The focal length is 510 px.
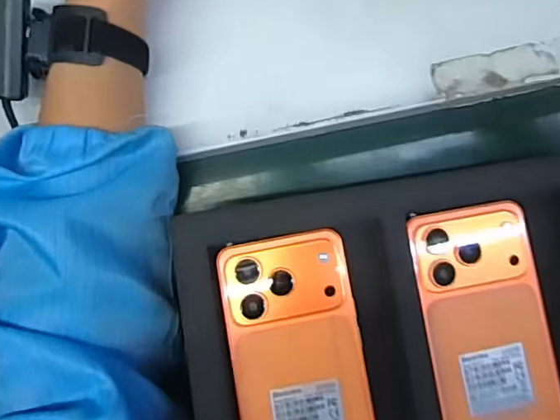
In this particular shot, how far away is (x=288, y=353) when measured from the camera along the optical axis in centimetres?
30.7

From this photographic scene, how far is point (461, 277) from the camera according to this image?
30.6cm

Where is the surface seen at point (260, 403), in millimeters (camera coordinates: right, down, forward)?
(-10, 110, 305)

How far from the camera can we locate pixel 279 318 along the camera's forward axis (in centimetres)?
30.7

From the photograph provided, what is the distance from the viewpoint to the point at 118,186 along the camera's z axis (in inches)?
12.62

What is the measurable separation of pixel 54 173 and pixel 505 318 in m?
0.280

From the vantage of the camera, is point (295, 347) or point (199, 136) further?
point (199, 136)

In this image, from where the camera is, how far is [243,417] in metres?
0.306

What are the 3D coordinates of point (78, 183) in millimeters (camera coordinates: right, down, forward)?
(-119, -17, 316)

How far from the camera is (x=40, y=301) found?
0.974 feet

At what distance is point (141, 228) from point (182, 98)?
99mm

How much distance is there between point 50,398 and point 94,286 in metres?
0.061

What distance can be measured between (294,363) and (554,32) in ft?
1.036

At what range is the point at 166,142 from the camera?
13.63 inches

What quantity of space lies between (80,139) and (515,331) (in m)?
0.285

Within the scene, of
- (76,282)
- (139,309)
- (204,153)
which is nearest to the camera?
(76,282)

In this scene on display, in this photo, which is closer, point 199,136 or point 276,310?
point 276,310

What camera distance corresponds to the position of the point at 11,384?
29.4 centimetres

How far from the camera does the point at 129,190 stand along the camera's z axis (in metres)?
0.327

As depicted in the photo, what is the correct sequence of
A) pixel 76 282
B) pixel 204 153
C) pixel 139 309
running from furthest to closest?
pixel 204 153 → pixel 139 309 → pixel 76 282

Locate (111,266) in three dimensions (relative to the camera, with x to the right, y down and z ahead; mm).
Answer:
(-99, 33, 319)

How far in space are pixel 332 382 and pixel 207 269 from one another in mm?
99

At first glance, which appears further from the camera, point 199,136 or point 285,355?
point 199,136
